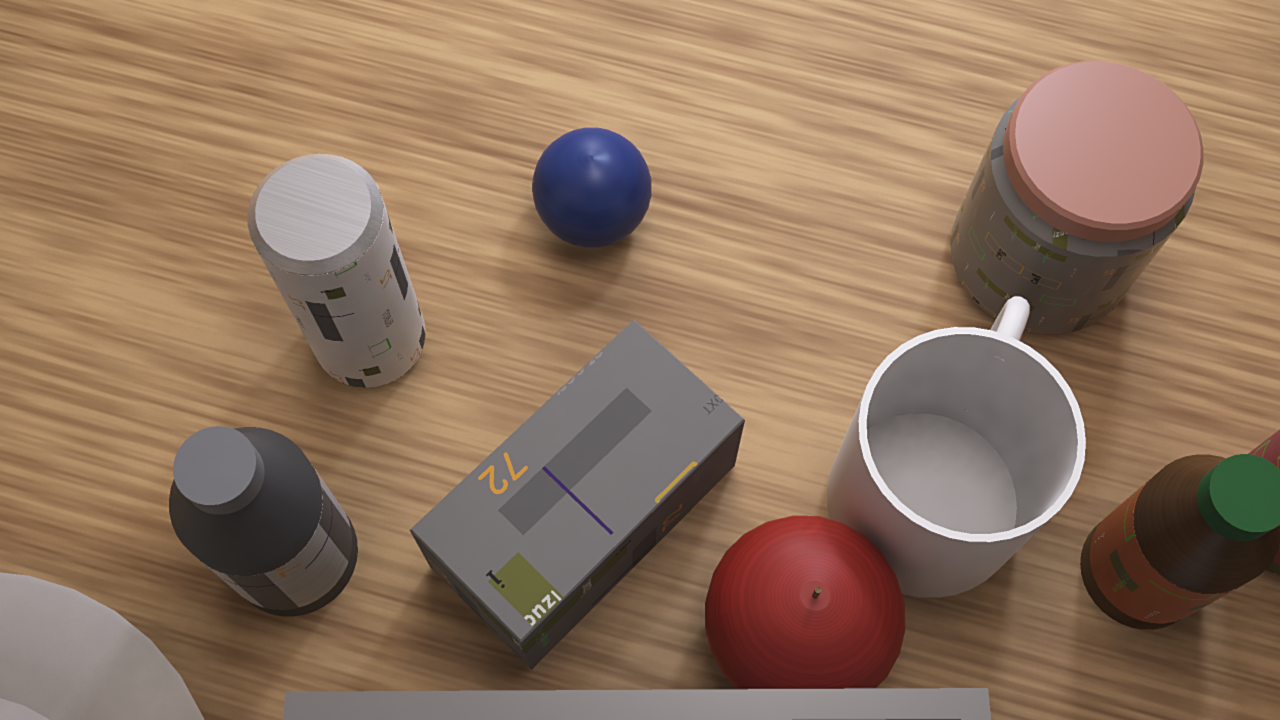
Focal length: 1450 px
From where the picture was taken, the surface at column 512, row 381 is about 26.8 inches away.
From the lens, the jar at column 1076, row 194 is about 23.3 inches away.
The z-distance from the camera to the can at column 338, row 267 is 22.0 inches.
